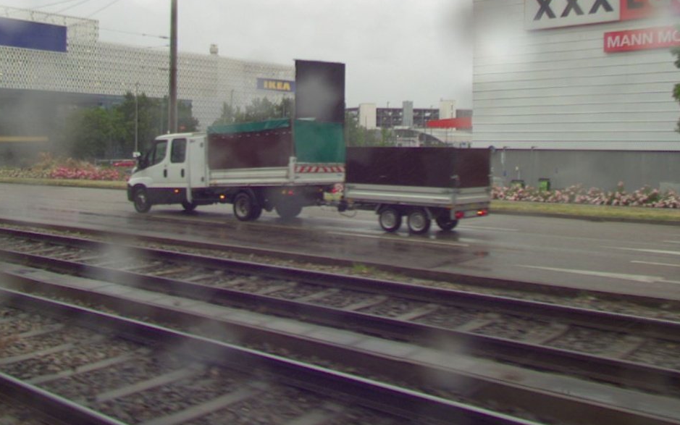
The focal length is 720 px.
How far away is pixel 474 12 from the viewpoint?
249ft

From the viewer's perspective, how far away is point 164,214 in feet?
63.4

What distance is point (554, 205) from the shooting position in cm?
2178

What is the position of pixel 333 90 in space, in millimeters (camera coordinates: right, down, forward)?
(-286, -4956, 29835)

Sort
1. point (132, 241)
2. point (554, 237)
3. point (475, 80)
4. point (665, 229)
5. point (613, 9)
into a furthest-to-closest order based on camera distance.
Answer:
point (475, 80) > point (613, 9) > point (665, 229) > point (554, 237) > point (132, 241)

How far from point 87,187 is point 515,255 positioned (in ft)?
104

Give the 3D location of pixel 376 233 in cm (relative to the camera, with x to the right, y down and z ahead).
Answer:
(72, 38, 1455)

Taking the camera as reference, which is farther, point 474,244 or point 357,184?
point 357,184

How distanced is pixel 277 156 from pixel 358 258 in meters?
3.19

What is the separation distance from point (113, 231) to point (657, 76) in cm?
6226

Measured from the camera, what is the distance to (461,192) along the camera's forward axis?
14301 mm

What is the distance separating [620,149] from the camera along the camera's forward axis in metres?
68.2

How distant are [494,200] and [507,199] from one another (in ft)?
2.01

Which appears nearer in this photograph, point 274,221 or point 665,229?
point 665,229

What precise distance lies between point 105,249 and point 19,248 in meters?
1.71

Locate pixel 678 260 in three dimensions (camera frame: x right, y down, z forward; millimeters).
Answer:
(4950, 646, 11162)

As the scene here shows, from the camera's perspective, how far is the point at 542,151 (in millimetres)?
72749

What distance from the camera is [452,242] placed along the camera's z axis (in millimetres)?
13110

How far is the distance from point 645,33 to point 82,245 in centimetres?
6407

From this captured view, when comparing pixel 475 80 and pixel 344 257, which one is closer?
pixel 344 257

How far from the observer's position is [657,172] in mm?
66351

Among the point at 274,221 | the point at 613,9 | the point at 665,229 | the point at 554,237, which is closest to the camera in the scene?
the point at 554,237

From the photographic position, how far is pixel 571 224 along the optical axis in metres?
16.9
